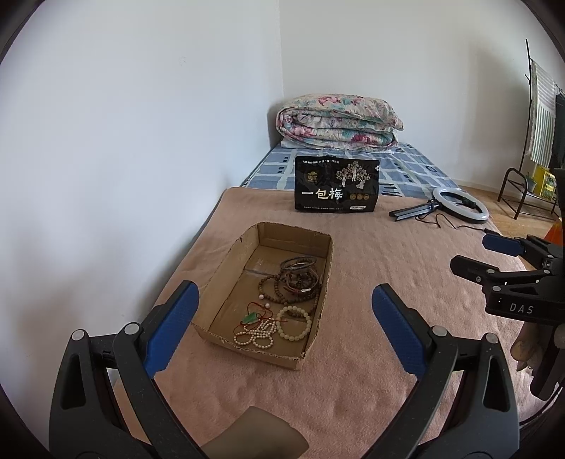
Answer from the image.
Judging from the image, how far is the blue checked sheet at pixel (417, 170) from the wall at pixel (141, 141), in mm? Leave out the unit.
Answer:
1132
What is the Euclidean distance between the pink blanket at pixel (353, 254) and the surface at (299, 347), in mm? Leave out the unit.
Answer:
241
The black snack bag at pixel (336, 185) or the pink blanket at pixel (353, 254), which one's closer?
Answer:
pink blanket
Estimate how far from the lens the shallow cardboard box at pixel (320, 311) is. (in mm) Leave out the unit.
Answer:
277
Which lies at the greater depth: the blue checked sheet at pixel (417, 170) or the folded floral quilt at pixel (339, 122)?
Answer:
folded floral quilt
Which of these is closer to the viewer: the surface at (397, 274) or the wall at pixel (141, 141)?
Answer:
wall at pixel (141, 141)
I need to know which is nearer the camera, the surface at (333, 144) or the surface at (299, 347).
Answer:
surface at (299, 347)
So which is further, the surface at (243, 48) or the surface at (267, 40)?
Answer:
surface at (267, 40)
